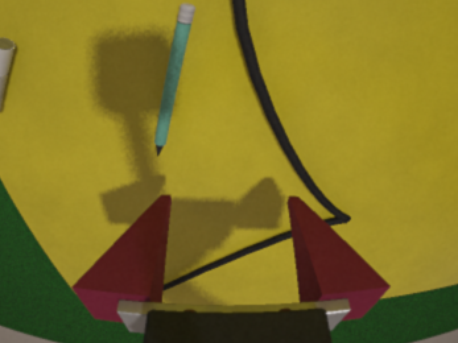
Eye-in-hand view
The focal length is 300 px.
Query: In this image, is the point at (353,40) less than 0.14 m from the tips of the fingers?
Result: Yes
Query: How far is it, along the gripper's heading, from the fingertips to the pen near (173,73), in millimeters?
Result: 27 mm
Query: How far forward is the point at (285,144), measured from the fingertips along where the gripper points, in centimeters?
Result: 2.8 cm
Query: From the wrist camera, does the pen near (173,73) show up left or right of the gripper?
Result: Left
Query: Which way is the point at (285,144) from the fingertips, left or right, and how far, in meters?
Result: Right: 0.033 m
